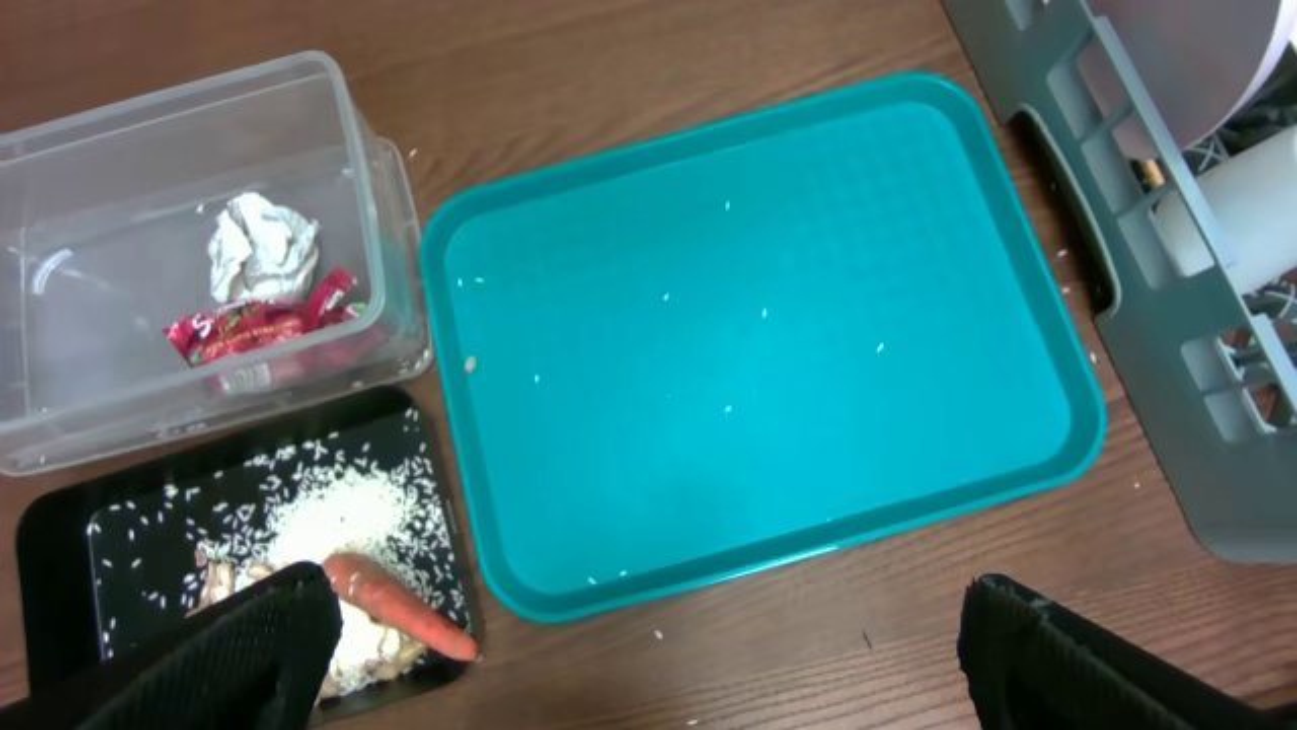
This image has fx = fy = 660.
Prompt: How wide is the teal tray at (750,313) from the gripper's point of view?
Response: About 41.3 centimetres, judging by the image.

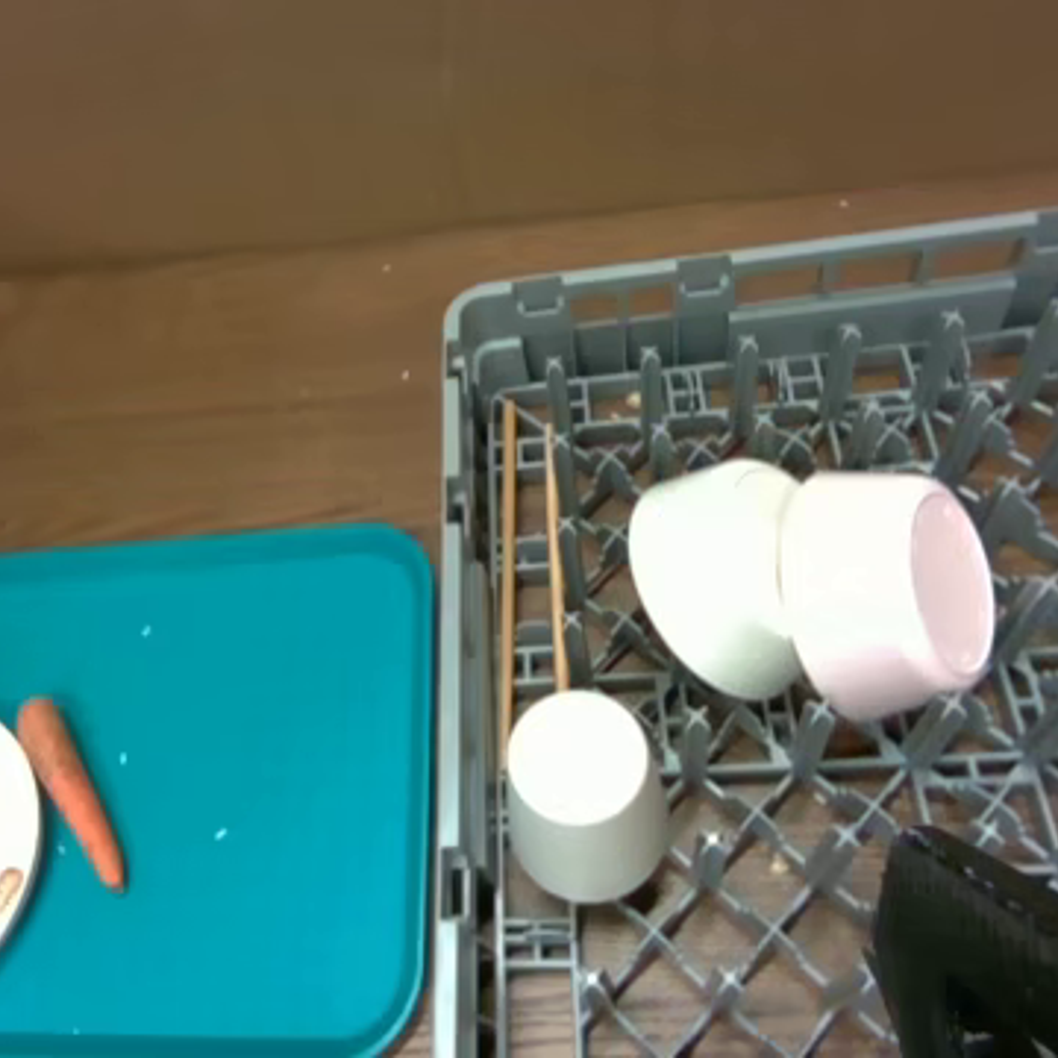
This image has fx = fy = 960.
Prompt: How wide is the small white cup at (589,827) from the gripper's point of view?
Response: About 6.3 centimetres, judging by the image.

